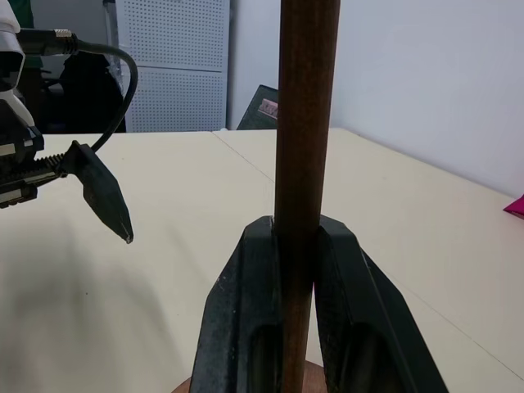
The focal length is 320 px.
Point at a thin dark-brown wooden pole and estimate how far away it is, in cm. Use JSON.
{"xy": [304, 123], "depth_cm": 7.2}
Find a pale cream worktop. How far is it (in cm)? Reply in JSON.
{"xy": [164, 246], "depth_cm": 31.0}
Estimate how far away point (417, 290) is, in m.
0.292
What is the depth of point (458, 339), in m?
0.245
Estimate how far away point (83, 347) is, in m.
0.206
